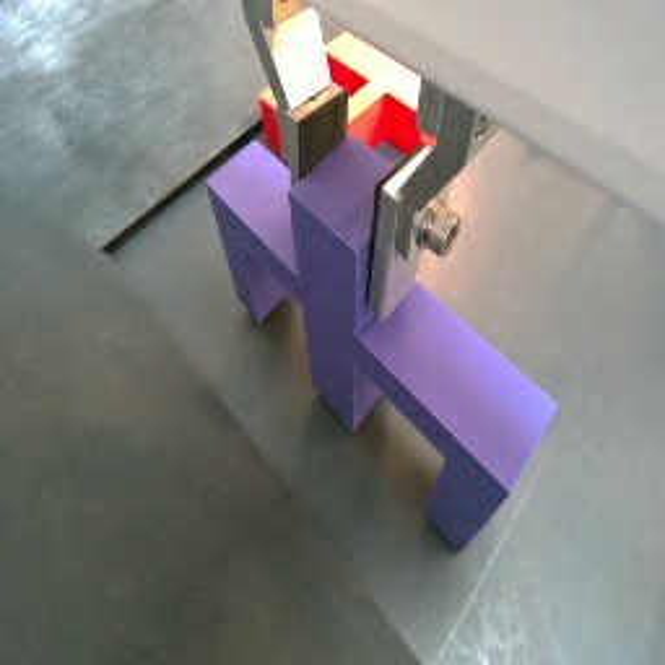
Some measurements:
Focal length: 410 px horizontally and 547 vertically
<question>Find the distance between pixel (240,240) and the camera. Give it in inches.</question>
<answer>8.2 inches</answer>
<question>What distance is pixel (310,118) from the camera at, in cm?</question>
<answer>13.6 centimeters</answer>
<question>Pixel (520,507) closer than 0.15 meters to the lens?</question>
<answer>no</answer>
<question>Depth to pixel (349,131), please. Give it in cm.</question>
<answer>27.9 centimeters</answer>
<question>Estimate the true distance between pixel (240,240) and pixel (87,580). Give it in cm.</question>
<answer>13.2 centimeters</answer>
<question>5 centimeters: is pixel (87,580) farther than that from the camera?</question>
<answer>yes</answer>
